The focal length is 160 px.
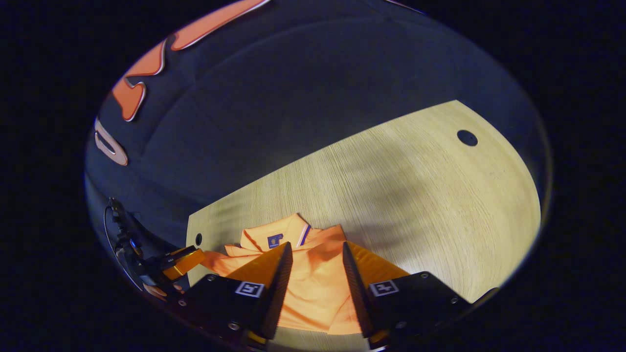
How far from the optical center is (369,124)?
11.30 inches

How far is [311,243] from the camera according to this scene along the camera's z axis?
0.731 ft

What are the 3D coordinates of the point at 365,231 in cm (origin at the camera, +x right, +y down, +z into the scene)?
(7.3, 8.2, 20.4)

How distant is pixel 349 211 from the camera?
23.3 centimetres

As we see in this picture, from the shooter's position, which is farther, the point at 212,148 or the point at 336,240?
the point at 212,148

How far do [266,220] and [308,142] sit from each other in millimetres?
193

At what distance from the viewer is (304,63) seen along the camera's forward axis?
15.1 centimetres

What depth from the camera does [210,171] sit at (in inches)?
11.82

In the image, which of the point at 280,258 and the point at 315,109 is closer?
the point at 280,258

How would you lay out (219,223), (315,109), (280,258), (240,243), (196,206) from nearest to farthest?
(280,258), (315,109), (240,243), (219,223), (196,206)

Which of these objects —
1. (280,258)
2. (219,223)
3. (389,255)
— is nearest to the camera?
(280,258)

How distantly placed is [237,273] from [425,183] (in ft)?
0.851

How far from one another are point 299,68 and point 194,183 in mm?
371

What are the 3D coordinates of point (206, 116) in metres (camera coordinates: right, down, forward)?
(-0.168, -0.112, 0.185)

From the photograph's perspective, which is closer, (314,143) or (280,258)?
(280,258)

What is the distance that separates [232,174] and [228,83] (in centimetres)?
23.3

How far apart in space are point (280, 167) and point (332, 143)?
0.420 feet

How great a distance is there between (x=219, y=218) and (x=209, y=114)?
31.2cm

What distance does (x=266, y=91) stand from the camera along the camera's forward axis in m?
0.181

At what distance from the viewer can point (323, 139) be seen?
296 mm

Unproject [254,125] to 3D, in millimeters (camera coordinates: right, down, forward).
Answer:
(-96, -100, 230)

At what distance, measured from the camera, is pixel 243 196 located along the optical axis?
1.205ft

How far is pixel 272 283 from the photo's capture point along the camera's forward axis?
74 millimetres
